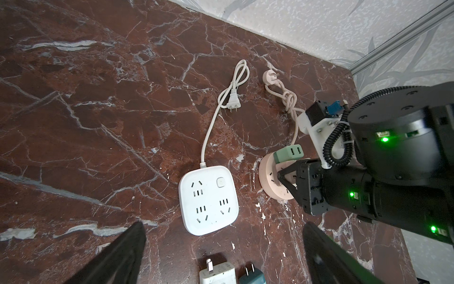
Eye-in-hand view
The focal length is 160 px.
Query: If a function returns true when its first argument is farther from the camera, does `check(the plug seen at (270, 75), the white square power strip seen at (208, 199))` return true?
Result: yes
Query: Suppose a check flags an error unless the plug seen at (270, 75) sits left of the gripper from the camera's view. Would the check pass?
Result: no
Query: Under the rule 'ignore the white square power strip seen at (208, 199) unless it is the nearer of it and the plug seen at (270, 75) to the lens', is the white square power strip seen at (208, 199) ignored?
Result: no
